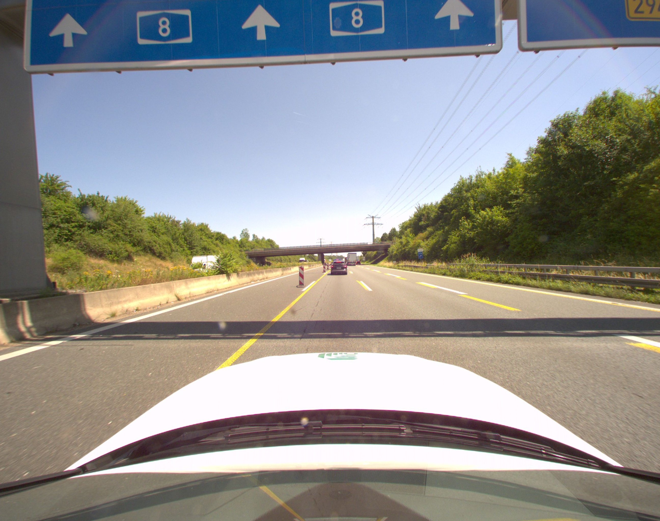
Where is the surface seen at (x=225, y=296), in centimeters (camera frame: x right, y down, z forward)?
(-482, 164, 1095)

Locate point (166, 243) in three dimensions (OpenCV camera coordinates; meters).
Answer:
(-32.85, -2.97, 48.22)

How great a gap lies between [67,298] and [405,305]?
926cm

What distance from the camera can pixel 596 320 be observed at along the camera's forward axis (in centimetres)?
598

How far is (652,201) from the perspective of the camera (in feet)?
43.6

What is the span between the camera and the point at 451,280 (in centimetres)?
1795

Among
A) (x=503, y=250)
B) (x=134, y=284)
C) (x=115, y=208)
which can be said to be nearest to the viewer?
(x=134, y=284)

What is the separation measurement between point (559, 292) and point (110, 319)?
1658 cm

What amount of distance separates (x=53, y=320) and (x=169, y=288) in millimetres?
3995

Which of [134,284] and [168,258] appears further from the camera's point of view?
[168,258]

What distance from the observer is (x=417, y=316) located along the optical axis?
21.5 feet

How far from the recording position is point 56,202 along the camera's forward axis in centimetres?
3307

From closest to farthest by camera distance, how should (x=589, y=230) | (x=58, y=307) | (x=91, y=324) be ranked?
(x=58, y=307) → (x=91, y=324) → (x=589, y=230)

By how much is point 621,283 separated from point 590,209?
1056cm

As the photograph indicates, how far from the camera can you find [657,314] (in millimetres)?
6618

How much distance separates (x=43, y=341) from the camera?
4903 mm

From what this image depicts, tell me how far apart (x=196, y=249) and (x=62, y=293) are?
54.2 m

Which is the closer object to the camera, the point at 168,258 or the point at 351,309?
the point at 351,309

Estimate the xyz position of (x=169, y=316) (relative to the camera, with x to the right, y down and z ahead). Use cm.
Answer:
(-475, 163, 709)

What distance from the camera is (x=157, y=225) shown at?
169ft

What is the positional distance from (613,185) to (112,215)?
5741 centimetres

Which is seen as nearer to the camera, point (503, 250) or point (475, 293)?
point (475, 293)

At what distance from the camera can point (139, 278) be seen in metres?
8.90
